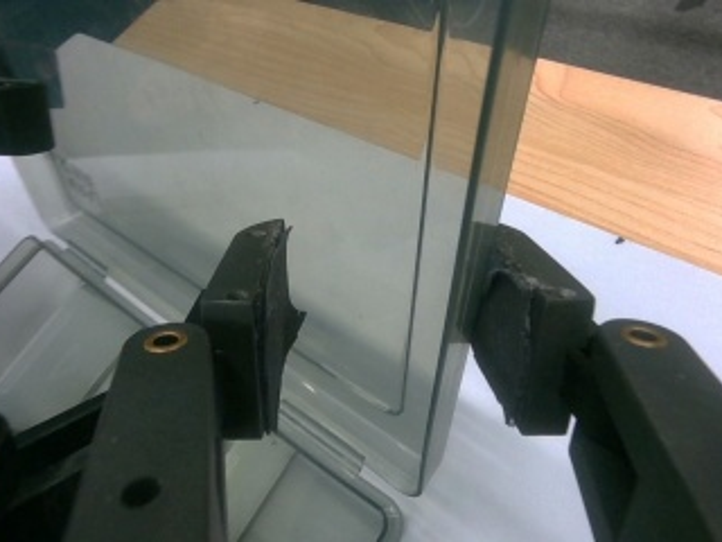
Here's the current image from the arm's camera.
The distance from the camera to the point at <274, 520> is 17cm.
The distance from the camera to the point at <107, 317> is 20cm.
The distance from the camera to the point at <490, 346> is 9cm.
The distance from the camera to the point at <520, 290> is 8cm.
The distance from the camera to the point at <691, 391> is 6cm.
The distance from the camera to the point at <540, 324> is 8cm.
